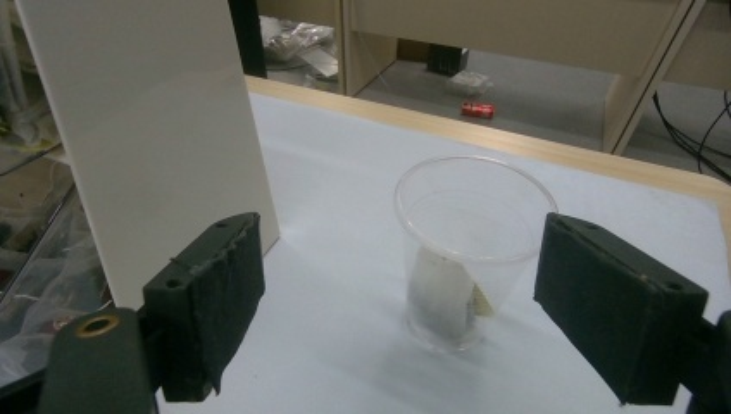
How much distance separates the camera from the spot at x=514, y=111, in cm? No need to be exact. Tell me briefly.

The z-distance from the camera to the spot at x=514, y=111 is 173 centimeters.

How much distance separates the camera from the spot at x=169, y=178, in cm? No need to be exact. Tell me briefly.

The z-distance from the camera to the spot at x=169, y=178 is 17 centimeters.

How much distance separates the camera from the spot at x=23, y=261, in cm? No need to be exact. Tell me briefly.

The z-distance from the camera to the spot at x=23, y=261 is 17 centimeters.

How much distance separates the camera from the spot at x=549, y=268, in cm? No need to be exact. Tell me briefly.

The z-distance from the camera to the spot at x=549, y=268 is 9 centimeters.

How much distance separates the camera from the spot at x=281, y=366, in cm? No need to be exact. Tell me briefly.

The z-distance from the camera to the spot at x=281, y=366 is 21 centimeters.

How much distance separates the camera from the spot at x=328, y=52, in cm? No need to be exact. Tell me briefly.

The z-distance from the camera to the spot at x=328, y=52 is 206 centimeters.

